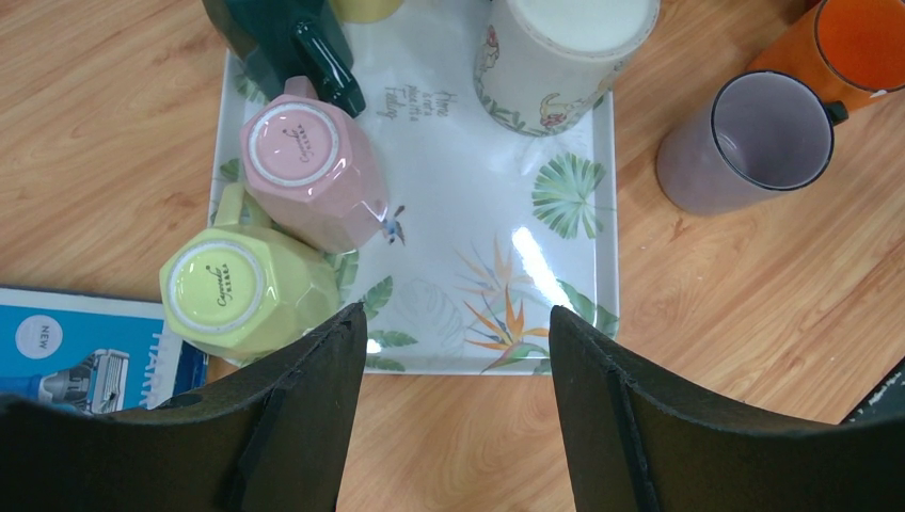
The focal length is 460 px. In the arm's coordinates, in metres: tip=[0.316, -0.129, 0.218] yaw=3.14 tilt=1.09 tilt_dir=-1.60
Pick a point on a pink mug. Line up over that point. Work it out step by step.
Pink mug: at (312, 171)
Going straight down, the gripper lands at: (440, 336)
Offset right in the image ≈ -0.073 m
Offset up in the image ≈ 0.083 m
Image right, in the arm's axes = (cos(yaw), sin(yaw)) = (cos(3.14), sin(3.14)) = (-1.000, 0.002)
Image up, in the arm's axes = (-sin(yaw), cos(yaw)) = (-0.002, -1.000)
Move = offset right * image right + offset up * image up = -0.073 * (-1.000, 0.002) + 0.083 * (-0.002, -1.000) = (0.073, -0.083) m
Target = tip + move = (0.316, -0.129) + (0.073, -0.083) = (0.389, -0.212) m
Distance to move = sqrt(0.073^2 + (-0.083)^2) = 0.111 m
Lined up before the move (within 0.02 m)? 0.111 >= 0.02, so no
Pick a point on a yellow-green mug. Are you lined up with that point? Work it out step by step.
Yellow-green mug: at (250, 292)
Going straight down, the gripper lands at: (440, 336)
Offset right in the image ≈ -0.100 m
Offset up in the image ≈ 0.017 m
Image right, in the arm's axes = (cos(yaw), sin(yaw)) = (cos(3.14), sin(3.14)) = (-1.000, 0.002)
Image up, in the arm's axes = (-sin(yaw), cos(yaw)) = (-0.002, -1.000)
Move = offset right * image right + offset up * image up = -0.100 * (-1.000, 0.002) + 0.017 * (-0.002, -1.000) = (0.100, -0.017) m
Target = tip + move = (0.316, -0.129) + (0.100, -0.017) = (0.416, -0.146) m
Distance to move = sqrt(0.100^2 + (-0.017)^2) = 0.101 m
Lined up (within 0.02 m)? 0.101 >= 0.02, so no
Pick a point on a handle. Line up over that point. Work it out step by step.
Handle: at (331, 77)
Going straight down, the gripper lands at: (440, 336)
Offset right in the image ≈ -0.077 m
Offset up in the image ≈ 0.167 m
Image right, in the arm's axes = (cos(yaw), sin(yaw)) = (cos(3.14), sin(3.14)) = (-1.000, 0.002)
Image up, in the arm's axes = (-sin(yaw), cos(yaw)) = (-0.002, -1.000)
Move = offset right * image right + offset up * image up = -0.077 * (-1.000, 0.002) + 0.167 * (-0.002, -1.000) = (0.077, -0.167) m
Target = tip + move = (0.316, -0.129) + (0.077, -0.167) = (0.393, -0.296) m
Distance to move = sqrt(0.077^2 + (-0.167)^2) = 0.184 m
Lined up before the move (within 0.02 m)? 0.184 >= 0.02, so no
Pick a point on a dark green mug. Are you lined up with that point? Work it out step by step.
Dark green mug: at (284, 36)
Going straight down, the gripper lands at: (440, 336)
Offset right in the image ≈ -0.102 m
Offset up in the image ≈ 0.179 m
Image right, in the arm's axes = (cos(yaw), sin(yaw)) = (cos(3.14), sin(3.14)) = (-1.000, 0.002)
Image up, in the arm's axes = (-sin(yaw), cos(yaw)) = (-0.002, -1.000)
Move = offset right * image right + offset up * image up = -0.102 * (-1.000, 0.002) + 0.179 * (-0.002, -1.000) = (0.102, -0.179) m
Target = tip + move = (0.316, -0.129) + (0.102, -0.179) = (0.418, -0.308) m
Distance to move = sqrt(0.102^2 + (-0.179)^2) = 0.206 m
Lined up (within 0.02 m)? 0.206 >= 0.02, so no
